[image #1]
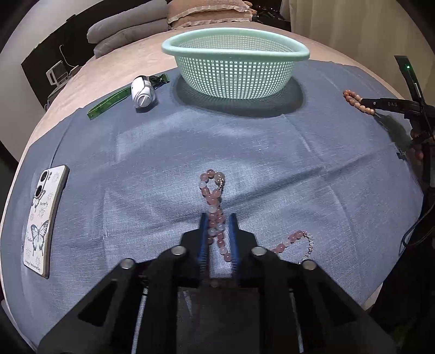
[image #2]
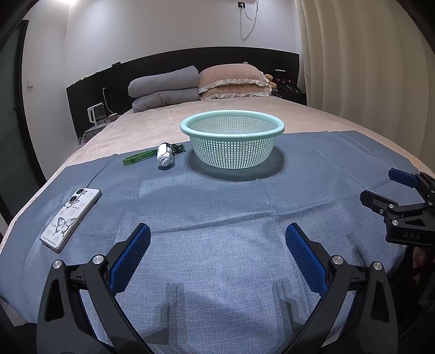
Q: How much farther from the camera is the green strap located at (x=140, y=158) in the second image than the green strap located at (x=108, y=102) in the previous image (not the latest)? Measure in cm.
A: 15.1
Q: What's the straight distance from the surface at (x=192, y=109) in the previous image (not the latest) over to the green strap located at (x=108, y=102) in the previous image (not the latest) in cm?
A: 16.7
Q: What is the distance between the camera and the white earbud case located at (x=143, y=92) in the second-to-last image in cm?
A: 19.3
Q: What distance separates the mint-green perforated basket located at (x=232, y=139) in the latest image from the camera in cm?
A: 24.2
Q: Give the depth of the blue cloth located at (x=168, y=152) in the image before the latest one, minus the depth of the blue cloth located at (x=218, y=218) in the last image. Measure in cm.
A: -4.6
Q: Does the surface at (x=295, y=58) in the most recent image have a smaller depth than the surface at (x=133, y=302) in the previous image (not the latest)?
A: No
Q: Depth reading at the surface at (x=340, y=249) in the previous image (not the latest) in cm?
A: 10.2
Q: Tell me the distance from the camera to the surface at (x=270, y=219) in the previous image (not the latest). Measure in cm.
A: 12.1
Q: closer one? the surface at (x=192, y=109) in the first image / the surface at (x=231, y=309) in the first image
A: surface at (x=231, y=309) in the first image
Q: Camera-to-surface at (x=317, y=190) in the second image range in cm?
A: 23.8
